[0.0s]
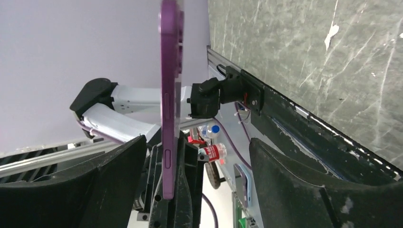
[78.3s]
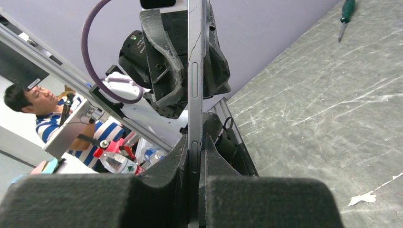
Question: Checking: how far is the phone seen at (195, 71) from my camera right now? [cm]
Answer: About 10.5 cm.

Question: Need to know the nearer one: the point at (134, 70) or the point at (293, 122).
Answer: The closer one is the point at (134, 70).

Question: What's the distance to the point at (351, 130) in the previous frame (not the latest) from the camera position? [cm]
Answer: Looks like 27.1 cm.

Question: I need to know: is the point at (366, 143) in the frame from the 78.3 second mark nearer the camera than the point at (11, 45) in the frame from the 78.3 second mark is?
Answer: Yes

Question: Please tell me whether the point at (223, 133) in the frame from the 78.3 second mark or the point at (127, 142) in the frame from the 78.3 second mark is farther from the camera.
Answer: The point at (127, 142) in the frame from the 78.3 second mark is the farther one.

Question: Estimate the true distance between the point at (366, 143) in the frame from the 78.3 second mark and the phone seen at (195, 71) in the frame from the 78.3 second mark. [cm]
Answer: My estimate is 34.1 cm.

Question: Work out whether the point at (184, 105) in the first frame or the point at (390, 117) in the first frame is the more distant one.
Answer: The point at (184, 105) in the first frame is more distant.

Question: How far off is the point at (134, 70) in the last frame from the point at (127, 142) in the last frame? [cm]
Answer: My estimate is 111.3 cm.

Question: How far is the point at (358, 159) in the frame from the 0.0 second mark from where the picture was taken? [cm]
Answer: I'd say 26.9 cm.

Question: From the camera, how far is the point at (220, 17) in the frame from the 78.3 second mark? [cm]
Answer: Approximately 64.2 cm.

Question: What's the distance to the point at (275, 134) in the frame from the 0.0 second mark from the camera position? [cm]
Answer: About 44.6 cm.

